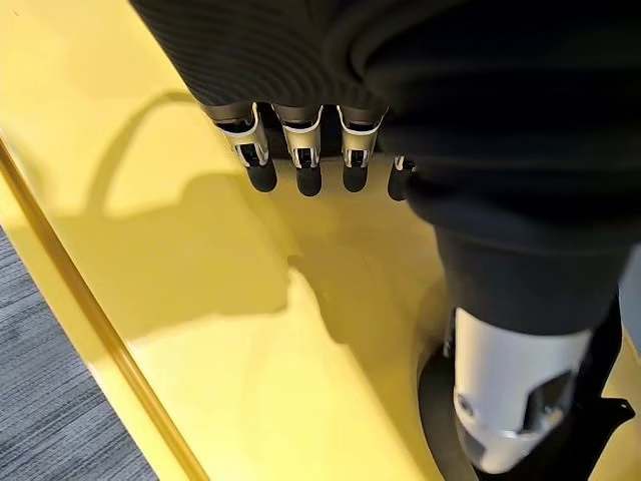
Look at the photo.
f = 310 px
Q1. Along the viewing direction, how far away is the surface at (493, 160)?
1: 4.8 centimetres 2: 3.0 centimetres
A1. 1

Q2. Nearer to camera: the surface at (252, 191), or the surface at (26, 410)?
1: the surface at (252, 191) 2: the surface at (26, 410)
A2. 1

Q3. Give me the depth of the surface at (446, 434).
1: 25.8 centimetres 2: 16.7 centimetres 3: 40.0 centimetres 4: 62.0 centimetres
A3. 2

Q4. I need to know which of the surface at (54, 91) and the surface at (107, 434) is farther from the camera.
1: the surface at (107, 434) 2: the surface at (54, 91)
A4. 1

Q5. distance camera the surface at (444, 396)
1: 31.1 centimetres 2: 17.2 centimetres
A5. 2

